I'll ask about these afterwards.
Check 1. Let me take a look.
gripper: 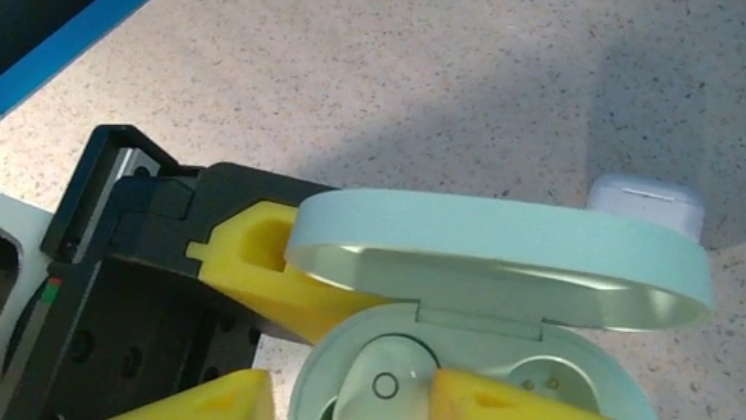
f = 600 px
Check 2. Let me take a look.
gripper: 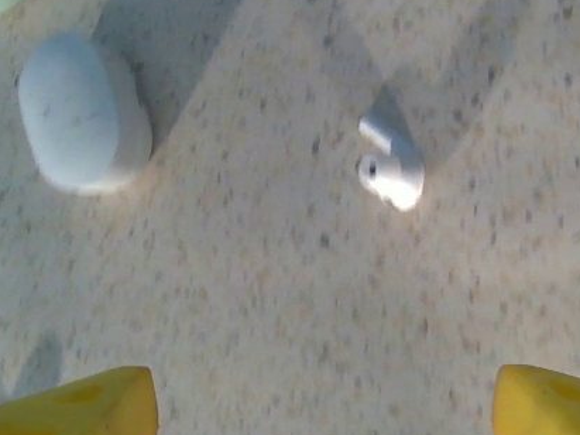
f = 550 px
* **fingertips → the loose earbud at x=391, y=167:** 8.3 cm.
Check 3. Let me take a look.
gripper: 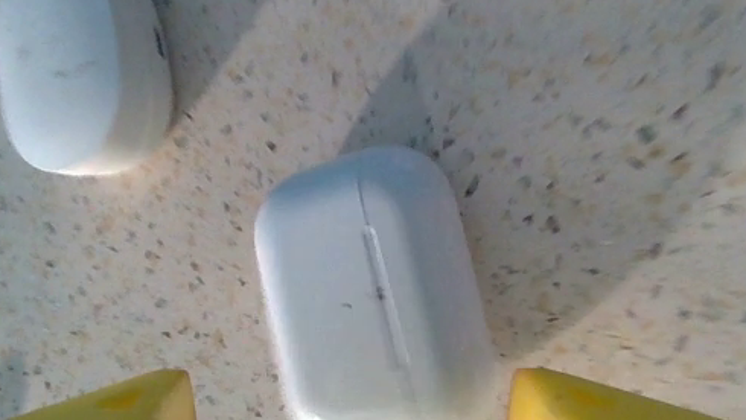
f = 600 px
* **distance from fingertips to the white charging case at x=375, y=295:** 2.3 cm.
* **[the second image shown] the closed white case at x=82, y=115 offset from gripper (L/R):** Left by 8.2 cm.
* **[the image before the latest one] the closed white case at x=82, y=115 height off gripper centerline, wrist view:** Up by 1.1 cm.
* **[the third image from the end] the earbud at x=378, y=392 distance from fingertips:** 0.5 cm.
